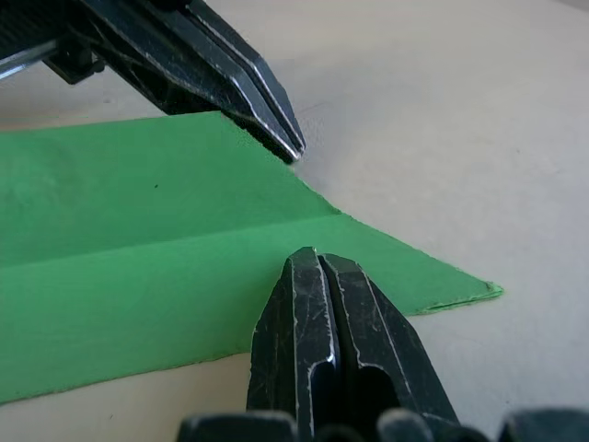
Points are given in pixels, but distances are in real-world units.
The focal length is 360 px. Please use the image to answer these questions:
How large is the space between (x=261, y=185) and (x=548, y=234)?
0.091 metres

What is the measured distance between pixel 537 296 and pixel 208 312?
0.298 ft

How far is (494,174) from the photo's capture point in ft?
0.421

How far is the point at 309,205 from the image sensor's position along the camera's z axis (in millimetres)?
115

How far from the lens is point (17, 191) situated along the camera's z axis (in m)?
0.099

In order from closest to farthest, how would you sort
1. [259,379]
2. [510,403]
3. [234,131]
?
[259,379] → [510,403] → [234,131]

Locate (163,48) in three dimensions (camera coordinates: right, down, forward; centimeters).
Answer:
(-3.7, -4.7, 10.0)

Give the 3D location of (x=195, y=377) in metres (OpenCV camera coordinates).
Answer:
(-0.024, 0.039, 0.088)

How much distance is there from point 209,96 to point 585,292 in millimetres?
118

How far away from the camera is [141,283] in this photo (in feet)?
0.330

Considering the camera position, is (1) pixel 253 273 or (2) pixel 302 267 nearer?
(2) pixel 302 267

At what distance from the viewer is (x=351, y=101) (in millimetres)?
158

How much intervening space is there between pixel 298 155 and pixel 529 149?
91 mm

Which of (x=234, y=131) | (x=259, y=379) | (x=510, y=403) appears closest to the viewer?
(x=259, y=379)

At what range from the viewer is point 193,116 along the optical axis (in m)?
0.106

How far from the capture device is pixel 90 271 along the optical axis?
102mm

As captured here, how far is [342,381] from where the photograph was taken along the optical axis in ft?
0.197

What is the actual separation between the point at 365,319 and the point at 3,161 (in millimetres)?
105

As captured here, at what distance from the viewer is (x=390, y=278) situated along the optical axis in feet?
0.334

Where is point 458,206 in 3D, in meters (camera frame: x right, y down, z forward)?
(0.055, -0.004, 0.121)

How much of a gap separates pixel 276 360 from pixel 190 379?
3.8 cm

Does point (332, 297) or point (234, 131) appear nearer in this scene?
point (332, 297)
